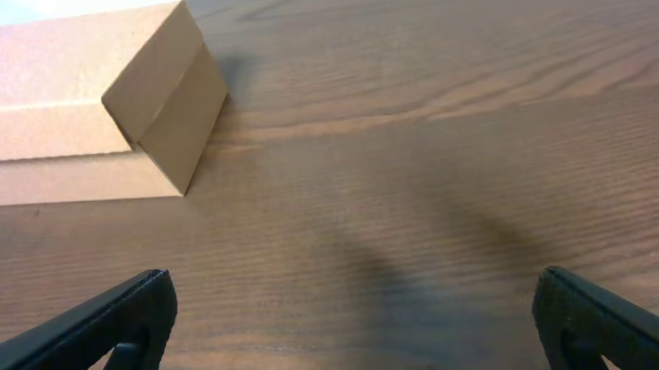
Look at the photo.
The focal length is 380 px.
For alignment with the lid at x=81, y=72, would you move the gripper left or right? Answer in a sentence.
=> To grasp the lid at x=81, y=72, the jaws have to slide left.
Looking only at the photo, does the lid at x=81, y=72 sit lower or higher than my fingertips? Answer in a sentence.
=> The lid at x=81, y=72 is higher in the photo.
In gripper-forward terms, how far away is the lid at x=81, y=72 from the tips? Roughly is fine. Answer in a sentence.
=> Depth-wise, along the approach, the lid at x=81, y=72 lies in front of the fingers by 18 cm.
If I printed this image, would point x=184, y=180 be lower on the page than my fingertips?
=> No.
